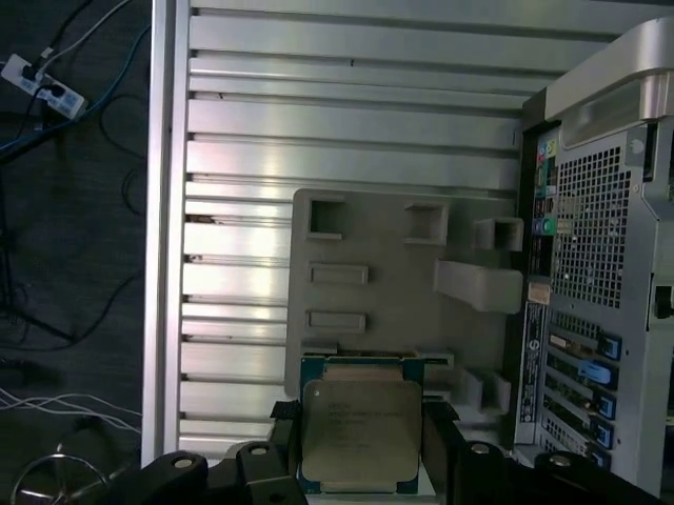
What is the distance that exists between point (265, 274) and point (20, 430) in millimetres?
1298

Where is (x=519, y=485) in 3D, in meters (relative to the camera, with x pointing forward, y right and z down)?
(0.099, 0.044, 0.055)

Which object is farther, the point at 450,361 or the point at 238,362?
the point at 238,362

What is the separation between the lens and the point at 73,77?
46.46 inches

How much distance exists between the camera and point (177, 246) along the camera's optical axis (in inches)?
15.93

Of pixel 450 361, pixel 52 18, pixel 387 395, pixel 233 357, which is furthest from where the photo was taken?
pixel 52 18

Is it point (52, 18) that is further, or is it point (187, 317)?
point (52, 18)

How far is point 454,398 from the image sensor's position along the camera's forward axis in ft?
1.338

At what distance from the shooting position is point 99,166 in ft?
3.883

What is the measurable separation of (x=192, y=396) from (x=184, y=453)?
0.343 metres

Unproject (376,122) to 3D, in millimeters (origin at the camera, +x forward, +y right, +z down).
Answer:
(404, 38, -131)

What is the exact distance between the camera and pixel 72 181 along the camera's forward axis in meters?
1.183

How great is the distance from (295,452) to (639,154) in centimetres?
27.5

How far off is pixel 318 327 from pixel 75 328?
1119mm

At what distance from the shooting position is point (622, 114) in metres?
0.279

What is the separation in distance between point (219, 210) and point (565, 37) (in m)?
0.379

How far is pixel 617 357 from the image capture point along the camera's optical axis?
0.888 feet

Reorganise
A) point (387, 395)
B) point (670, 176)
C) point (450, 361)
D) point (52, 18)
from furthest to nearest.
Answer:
point (52, 18)
point (450, 361)
point (670, 176)
point (387, 395)

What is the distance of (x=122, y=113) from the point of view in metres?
1.178

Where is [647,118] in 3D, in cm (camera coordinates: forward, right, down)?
(25.2, 19.0, -8.5)

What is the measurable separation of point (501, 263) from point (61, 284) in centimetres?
125.3

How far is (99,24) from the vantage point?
1.170m

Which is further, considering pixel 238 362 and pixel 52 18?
pixel 52 18
